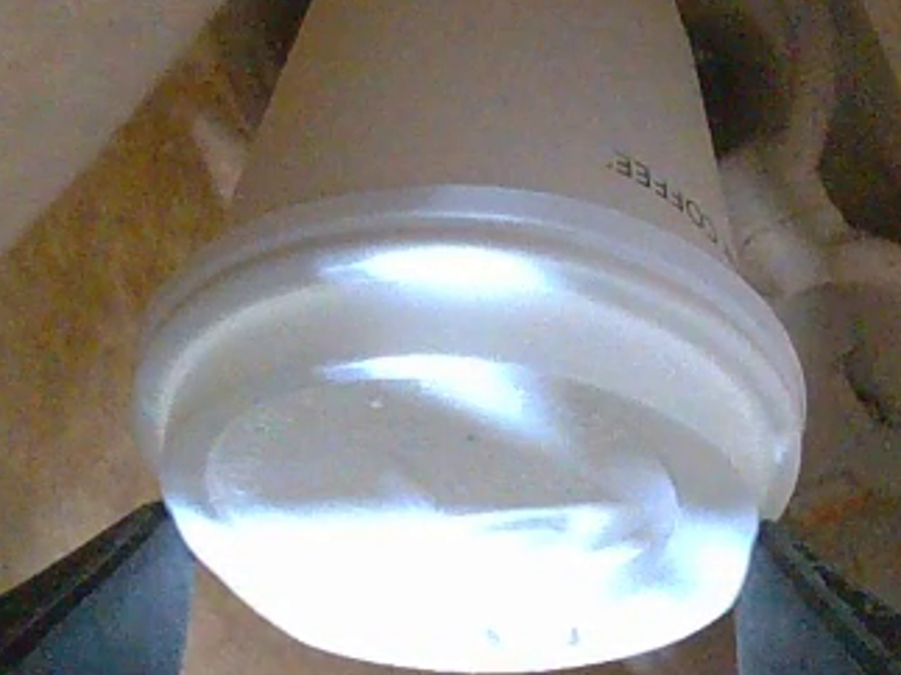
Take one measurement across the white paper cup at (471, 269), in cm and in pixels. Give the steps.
True size: about 8.0 cm
Opposite edges: (140, 380), (717, 188)
Apparent size = sqrt((717 - 140)^2 + (380 - 188)^2) = 608 px
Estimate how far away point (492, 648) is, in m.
0.149
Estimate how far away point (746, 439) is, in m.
0.131
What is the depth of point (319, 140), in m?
0.137
